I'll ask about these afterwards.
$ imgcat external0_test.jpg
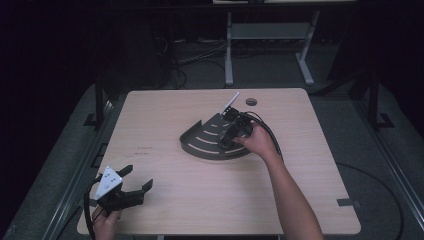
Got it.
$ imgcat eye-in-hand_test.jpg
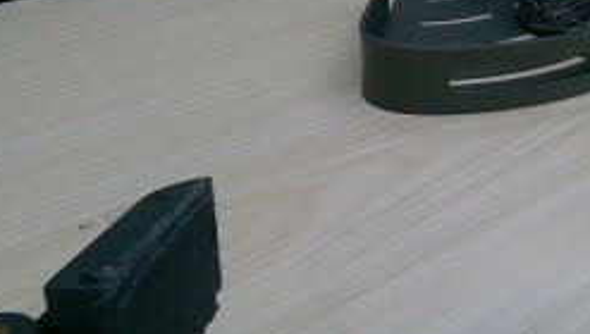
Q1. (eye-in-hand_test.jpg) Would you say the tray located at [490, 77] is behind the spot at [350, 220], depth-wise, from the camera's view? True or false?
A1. true

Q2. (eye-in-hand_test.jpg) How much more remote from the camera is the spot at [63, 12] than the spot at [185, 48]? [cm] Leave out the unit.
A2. 6.9

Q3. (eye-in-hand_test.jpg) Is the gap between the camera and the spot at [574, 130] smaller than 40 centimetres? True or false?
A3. true

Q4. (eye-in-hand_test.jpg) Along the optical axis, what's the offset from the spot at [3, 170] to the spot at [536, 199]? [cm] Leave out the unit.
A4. -6.8

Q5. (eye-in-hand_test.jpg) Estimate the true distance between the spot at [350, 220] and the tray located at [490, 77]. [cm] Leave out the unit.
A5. 12.0

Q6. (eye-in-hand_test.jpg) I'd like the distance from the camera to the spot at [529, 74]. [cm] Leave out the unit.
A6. 28.0

